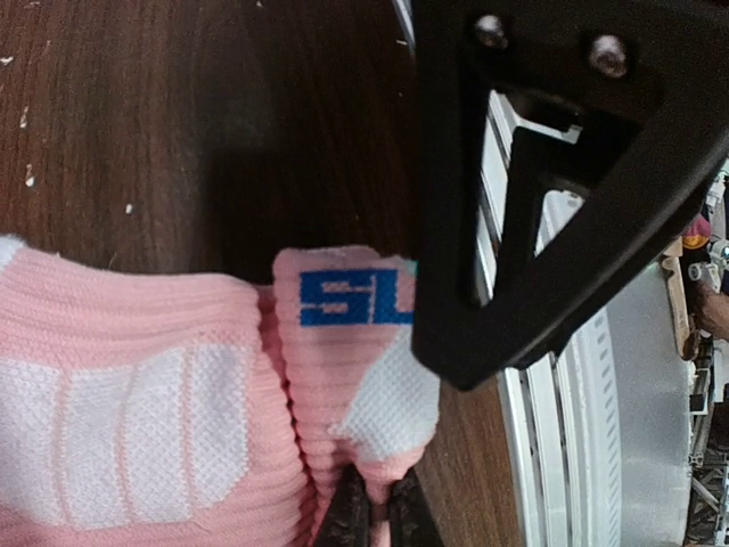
Q: Guess how far the spot at column 369, row 266 is from the lens.
A: Approx. 0.086 m
Q: Estimate depth: the spot at column 457, row 127.
A: Approx. 0.061 m
Q: Determine the distance from the spot at column 506, row 400 to the spot at column 457, row 127.
A: Approx. 0.127 m
